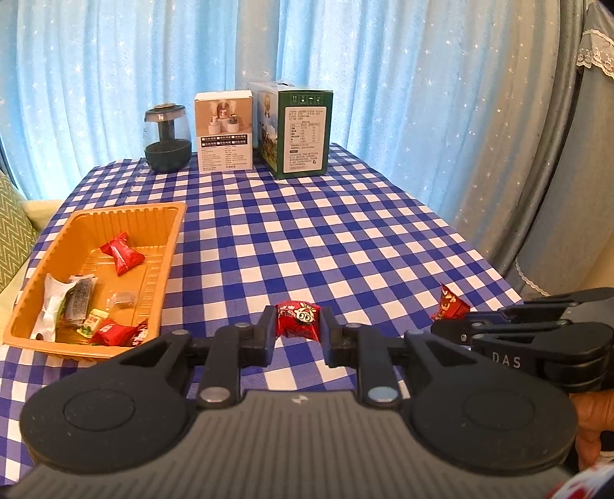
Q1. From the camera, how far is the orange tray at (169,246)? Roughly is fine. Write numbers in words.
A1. three hundred twenty-eight millimetres

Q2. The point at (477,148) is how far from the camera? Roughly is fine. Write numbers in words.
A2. nine hundred seventy-seven millimetres

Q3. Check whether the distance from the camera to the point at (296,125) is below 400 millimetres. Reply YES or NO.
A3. NO

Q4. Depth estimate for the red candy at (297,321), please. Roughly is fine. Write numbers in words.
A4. one hundred forty-four millimetres

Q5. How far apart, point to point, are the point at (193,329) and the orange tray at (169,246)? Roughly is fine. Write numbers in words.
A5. one hundred five millimetres

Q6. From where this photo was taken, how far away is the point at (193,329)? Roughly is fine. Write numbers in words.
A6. three hundred nine millimetres

